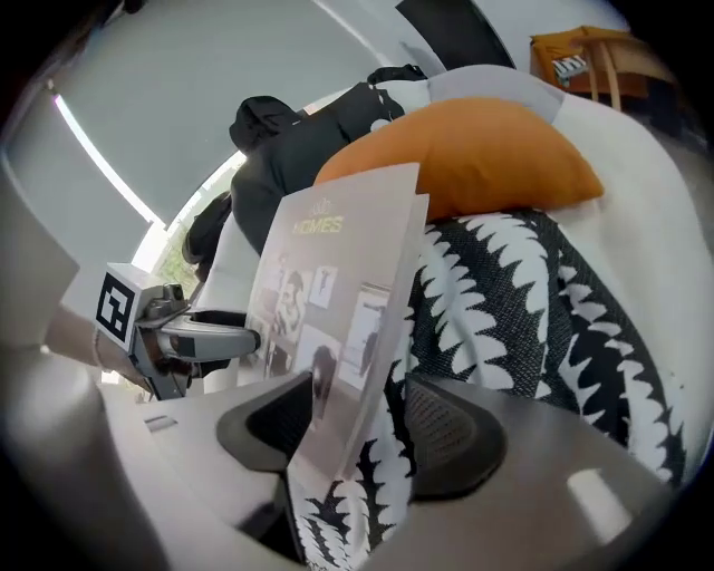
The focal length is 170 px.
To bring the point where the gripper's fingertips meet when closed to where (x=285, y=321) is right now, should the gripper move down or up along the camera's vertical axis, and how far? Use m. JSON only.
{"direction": "up", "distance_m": 0.026}

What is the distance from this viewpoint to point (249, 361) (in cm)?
16.3

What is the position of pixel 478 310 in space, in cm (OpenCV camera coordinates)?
(8.4, 1.4, 10.0)

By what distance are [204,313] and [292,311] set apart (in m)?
0.14

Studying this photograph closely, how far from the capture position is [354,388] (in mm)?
93

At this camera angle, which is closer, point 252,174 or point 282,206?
point 282,206

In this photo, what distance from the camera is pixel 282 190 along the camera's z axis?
31.6 centimetres

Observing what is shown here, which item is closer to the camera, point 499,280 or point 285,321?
point 499,280

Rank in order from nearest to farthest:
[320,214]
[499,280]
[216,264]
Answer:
[499,280] → [320,214] → [216,264]

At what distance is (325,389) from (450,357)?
87mm

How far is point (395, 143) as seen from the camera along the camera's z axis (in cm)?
14.2

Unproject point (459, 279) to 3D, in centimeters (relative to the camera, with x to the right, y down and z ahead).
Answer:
(8.1, -0.9, 11.9)

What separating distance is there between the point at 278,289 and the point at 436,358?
14.8 cm

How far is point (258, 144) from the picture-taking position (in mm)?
433

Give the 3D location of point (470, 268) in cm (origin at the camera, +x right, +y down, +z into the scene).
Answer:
(9.0, -1.8, 11.6)

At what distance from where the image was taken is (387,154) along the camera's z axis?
0.490 feet

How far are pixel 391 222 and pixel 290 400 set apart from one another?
0.11 m

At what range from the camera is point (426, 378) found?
0.258ft

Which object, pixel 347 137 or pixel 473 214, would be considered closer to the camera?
pixel 473 214

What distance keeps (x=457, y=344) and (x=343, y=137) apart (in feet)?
1.46

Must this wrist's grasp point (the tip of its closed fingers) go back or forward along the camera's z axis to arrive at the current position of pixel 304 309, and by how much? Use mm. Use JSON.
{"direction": "forward", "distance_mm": 22}

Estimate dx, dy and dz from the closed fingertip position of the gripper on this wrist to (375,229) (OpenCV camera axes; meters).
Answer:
(0.021, -0.094, 0.002)

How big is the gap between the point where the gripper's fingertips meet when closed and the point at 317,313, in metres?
0.04

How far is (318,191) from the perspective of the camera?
0.15 m

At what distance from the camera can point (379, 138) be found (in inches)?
6.12

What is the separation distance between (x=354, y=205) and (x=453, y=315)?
0.11 metres

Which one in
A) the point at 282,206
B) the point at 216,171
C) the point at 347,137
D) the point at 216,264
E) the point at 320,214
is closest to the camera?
the point at 320,214
